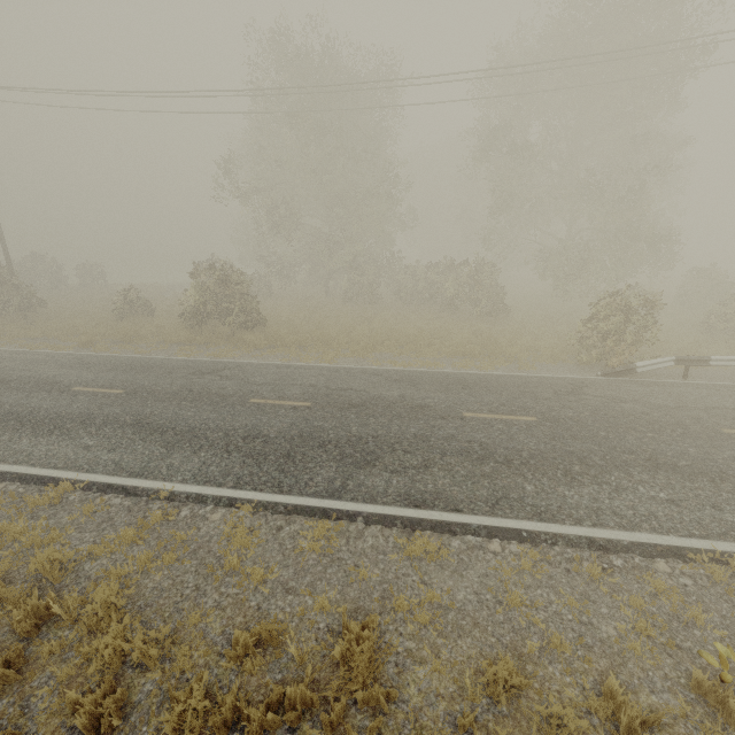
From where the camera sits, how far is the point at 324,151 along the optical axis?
2036 centimetres

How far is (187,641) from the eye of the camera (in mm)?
4359

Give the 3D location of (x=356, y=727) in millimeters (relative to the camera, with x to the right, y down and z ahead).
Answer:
(-109, 3588, 3662)

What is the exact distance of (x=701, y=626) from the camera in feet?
15.0

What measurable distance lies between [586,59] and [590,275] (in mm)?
10626

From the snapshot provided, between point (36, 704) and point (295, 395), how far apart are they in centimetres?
744

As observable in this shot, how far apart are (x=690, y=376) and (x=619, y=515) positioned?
9.68m

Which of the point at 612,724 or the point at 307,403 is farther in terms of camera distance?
the point at 307,403

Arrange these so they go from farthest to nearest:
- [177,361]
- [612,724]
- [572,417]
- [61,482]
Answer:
1. [177,361]
2. [572,417]
3. [61,482]
4. [612,724]

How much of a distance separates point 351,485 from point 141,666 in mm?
3755

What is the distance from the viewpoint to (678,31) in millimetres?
18359

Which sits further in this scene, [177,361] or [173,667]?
[177,361]

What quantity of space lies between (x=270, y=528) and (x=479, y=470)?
4048 mm

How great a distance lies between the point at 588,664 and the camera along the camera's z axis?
4.14 meters

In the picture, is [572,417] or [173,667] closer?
[173,667]

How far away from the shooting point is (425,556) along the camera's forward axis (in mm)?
5539

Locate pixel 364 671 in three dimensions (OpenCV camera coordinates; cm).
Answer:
(-3, 317, 384)

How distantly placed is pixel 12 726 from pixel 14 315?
26.3m

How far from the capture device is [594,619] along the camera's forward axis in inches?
183

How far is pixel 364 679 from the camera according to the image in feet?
12.7

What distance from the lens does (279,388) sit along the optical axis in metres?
11.2

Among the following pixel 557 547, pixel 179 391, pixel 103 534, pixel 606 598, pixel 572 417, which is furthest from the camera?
pixel 179 391

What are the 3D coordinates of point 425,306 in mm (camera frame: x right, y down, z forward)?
(3857, -4086, 24438)
